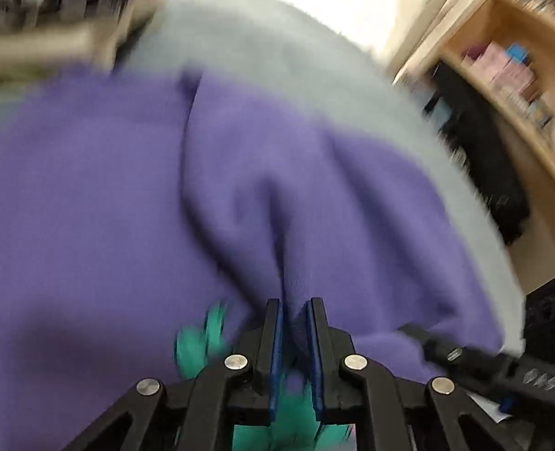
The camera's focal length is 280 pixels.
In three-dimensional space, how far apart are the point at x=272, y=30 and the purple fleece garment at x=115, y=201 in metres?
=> It's about 0.584 metres.
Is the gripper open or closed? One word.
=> Closed
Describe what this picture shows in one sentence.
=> A black robot gripper is right up against a purple piece of fabric with a green design, spread on a pale surface with some blurry items in the background.
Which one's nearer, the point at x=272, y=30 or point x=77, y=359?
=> Point x=77, y=359 is the nearer one.
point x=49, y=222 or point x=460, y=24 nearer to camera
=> Point x=49, y=222, by the look of it.
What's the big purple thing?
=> A garment, probably a sweatshirt
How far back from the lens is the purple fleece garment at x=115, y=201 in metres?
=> The purple fleece garment at x=115, y=201 sits about 0.125 metres away.
